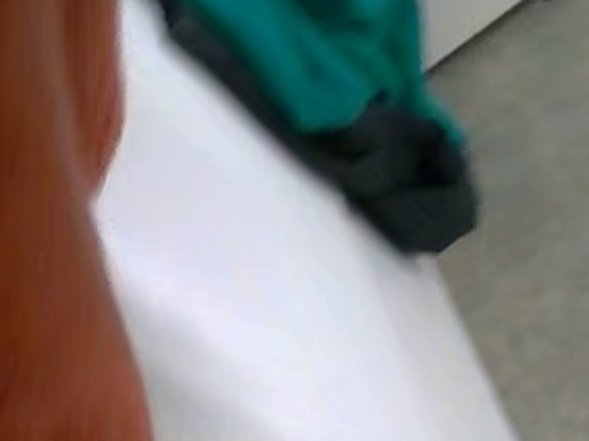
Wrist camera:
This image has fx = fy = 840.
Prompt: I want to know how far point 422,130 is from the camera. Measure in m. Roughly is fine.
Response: Point 422,130 sits about 0.59 metres away.

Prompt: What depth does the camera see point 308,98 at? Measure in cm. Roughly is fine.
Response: The depth is 49 centimetres.

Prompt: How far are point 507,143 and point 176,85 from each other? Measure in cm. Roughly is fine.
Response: Just about 41 centimetres.

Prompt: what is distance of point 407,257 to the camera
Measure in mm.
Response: Looks like 659 millimetres.

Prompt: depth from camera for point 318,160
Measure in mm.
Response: Depth: 524 millimetres.

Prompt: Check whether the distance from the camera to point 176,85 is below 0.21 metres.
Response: no

